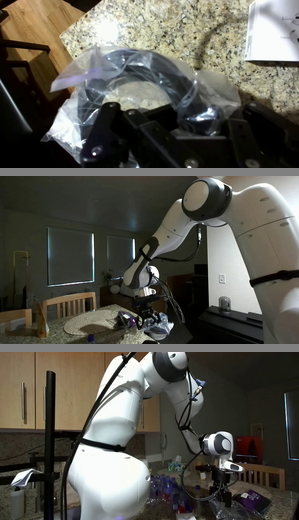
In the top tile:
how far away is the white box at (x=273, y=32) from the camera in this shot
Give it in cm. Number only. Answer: 28.0
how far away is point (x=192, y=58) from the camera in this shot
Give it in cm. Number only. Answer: 33.6
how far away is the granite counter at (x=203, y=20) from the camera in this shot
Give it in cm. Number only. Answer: 32.3
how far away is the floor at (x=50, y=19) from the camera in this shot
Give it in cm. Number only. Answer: 134.6
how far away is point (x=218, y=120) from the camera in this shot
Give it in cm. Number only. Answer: 10.4
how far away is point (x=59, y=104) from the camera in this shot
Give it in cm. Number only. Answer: 141.3
